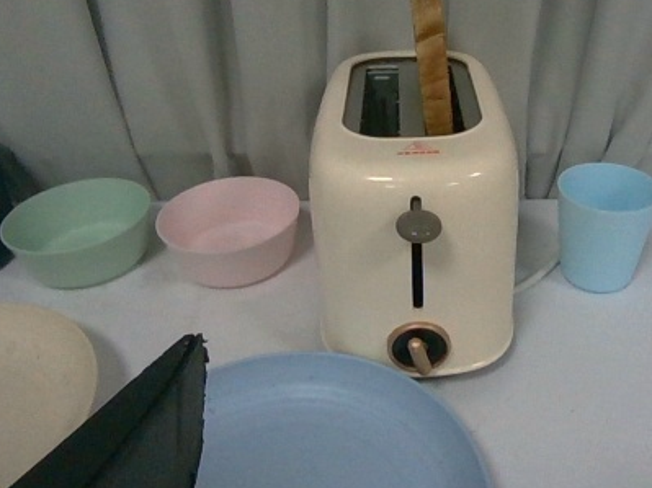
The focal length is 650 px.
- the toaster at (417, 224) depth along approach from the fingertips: 8.7 inches
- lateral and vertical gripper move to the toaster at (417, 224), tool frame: right 0.2 inches and down 4.8 inches
